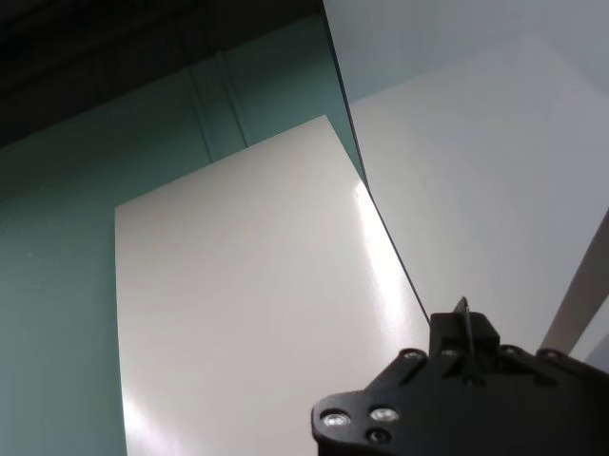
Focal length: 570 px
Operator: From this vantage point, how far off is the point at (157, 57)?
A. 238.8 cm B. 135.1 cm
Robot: A.
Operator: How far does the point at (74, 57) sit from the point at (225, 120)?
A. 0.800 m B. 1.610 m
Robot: A.
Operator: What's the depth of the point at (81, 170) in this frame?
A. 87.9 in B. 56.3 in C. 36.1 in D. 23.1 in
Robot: A.
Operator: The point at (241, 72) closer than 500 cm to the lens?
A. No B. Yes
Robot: B.
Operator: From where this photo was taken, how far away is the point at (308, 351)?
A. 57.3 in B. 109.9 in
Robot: A.
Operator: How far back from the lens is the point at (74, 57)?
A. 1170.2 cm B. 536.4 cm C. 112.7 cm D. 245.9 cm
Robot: D.
